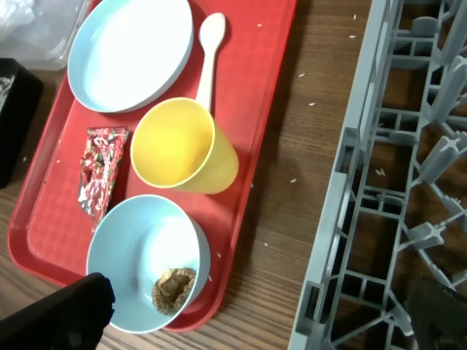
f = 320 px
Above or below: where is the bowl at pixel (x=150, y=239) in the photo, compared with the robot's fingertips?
above
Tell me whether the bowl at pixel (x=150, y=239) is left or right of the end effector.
left
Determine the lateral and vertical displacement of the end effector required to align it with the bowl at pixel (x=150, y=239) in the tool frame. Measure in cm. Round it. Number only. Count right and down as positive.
[-11, 12]
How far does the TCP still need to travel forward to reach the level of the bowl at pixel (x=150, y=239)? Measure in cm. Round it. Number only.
19
